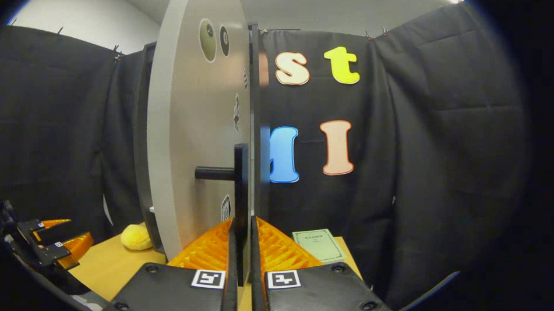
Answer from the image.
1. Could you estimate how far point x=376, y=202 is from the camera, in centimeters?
approximately 82 centimeters
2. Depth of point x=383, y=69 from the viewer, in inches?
approximately 31 inches
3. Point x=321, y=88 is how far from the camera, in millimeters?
approximately 876 millimeters
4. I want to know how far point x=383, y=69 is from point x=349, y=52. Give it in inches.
approximately 9 inches
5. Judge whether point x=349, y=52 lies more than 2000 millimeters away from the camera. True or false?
false
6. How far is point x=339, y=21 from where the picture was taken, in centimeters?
approximately 87 centimeters
